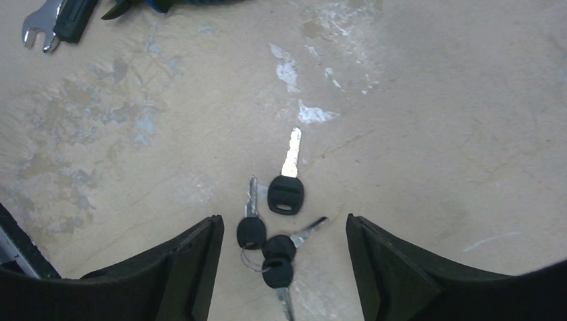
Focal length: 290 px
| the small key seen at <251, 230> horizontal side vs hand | left |
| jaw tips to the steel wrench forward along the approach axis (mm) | 186 |
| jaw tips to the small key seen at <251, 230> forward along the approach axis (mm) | 41 |
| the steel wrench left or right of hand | left |
